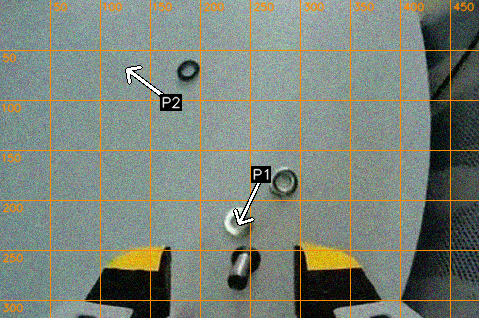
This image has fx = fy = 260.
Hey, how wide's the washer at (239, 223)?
2.1 cm

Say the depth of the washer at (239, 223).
16.6 cm

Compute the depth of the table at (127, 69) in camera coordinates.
21.6 cm

